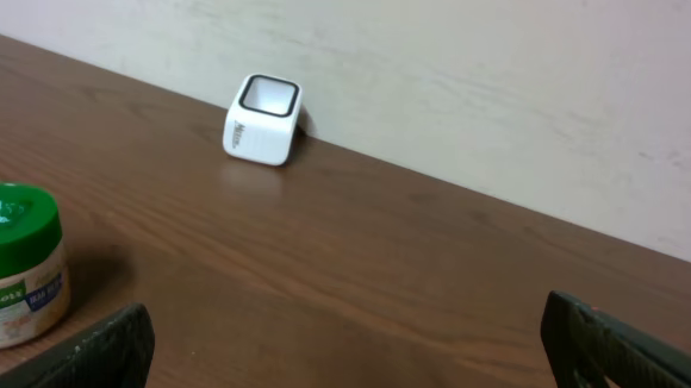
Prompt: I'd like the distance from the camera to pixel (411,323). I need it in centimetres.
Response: Pixel (411,323) sits about 33.3 centimetres away.

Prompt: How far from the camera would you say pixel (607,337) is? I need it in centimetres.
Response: About 7.4 centimetres from the camera.

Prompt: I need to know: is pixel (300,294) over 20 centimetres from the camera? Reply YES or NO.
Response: YES

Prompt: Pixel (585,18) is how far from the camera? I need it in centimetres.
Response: Close to 48.7 centimetres.

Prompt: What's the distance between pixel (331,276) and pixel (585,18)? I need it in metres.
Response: About 0.453 metres apart.

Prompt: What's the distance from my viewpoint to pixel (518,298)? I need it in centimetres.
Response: Pixel (518,298) sits about 40.0 centimetres away.

